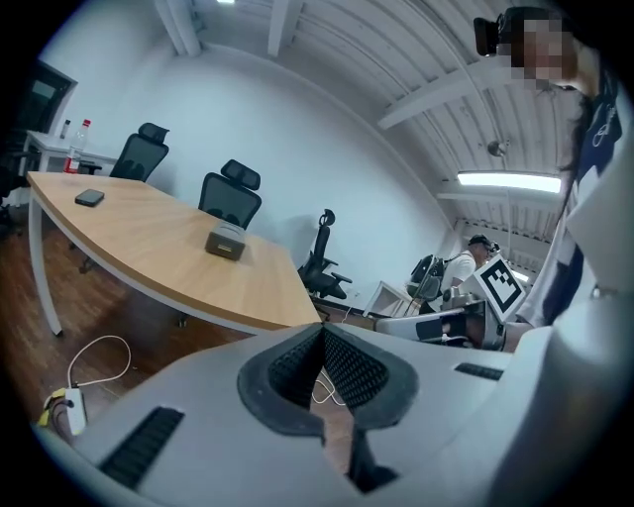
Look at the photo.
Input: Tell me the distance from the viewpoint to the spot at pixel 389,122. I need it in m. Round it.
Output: Around 1.5 m
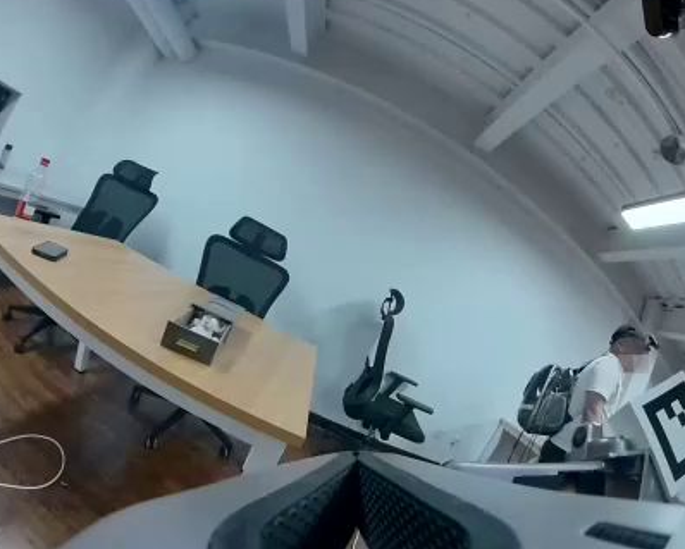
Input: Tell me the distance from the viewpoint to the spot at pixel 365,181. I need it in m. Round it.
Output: Around 2.1 m
